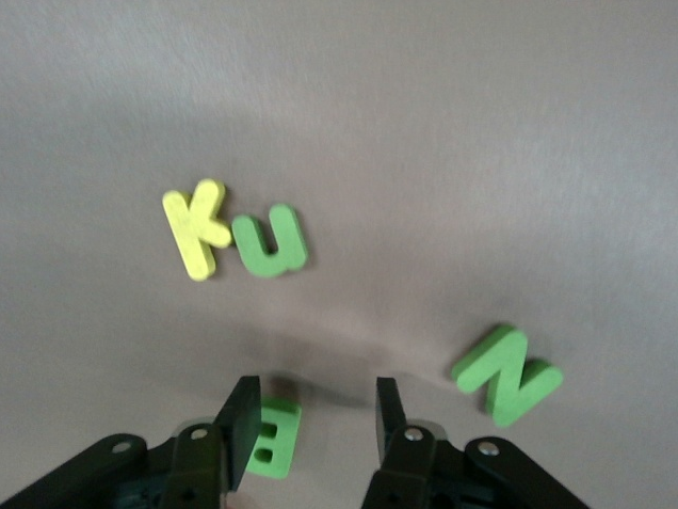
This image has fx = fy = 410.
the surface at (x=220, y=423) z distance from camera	4.9in
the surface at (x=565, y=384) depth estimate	6.3in
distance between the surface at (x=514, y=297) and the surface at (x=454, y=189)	1.9in
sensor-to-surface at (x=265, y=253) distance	6.0in
